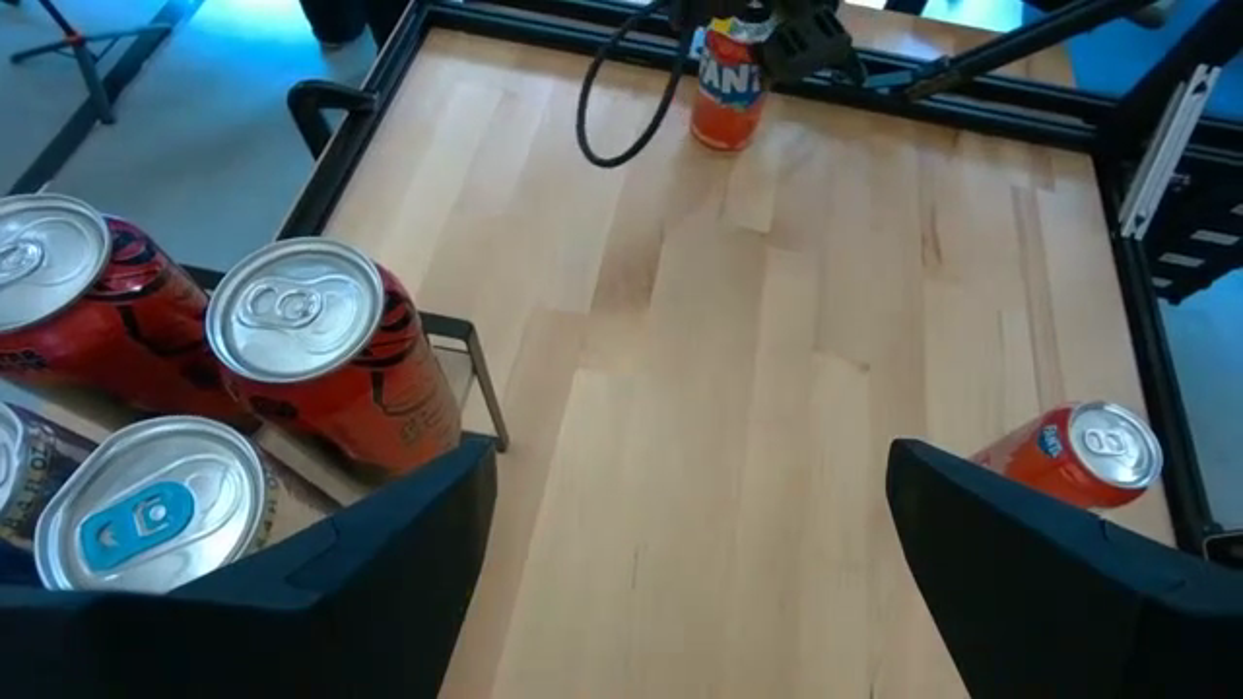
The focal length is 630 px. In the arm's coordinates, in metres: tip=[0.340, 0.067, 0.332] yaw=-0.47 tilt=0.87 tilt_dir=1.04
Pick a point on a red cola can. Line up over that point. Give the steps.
Red cola can: pixel (101, 303)
Going straight down, the gripper lands at: (606, 646)
Error right in the picture ≈ -0.175 m
Error up in the picture ≈ 0.075 m
Picture right, in the arm's axes = (cos(yaw), sin(yaw)) = (cos(-0.47), sin(-0.47)) = (0.892, -0.453)
Picture up, in the arm's axes = (-sin(yaw), cos(yaw)) = (0.453, 0.892)
Move = error right × picture right + error up × picture up = -0.175 × (0.892, -0.453) + 0.075 × (0.453, 0.892) = (-0.122, 0.146) m
Goal = tip + move = (0.340, 0.067) + (-0.122, 0.146) = (0.218, 0.213) m
Length of the move = √((-0.122)² + 0.146²) = 0.190 m
Lined up to begin with (within 0.02 m)? 0.190 ≥ 0.02, so no
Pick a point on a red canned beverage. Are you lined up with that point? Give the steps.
Red canned beverage: pixel (321, 348)
Going straight down, the gripper lands at: (606, 646)
Error right in the picture ≈ -0.101 m
Error up in the picture ≈ 0.061 m
Picture right, in the arm's axes = (cos(yaw), sin(yaw)) = (cos(-0.47), sin(-0.47)) = (0.892, -0.453)
Picture up, in the arm's axes = (-sin(yaw), cos(yaw)) = (0.453, 0.892)
Move = error right × picture right + error up × picture up = -0.101 × (0.892, -0.453) + 0.061 × (0.453, 0.892) = (-0.062, 0.100) m
Goal = tip + move = (0.340, 0.067) + (-0.062, 0.100) = (0.278, 0.167) m
Length of the move = √((-0.062)² + 0.100²) = 0.118 m
Lined up (within 0.02 m)? 0.118 ≥ 0.02, so no
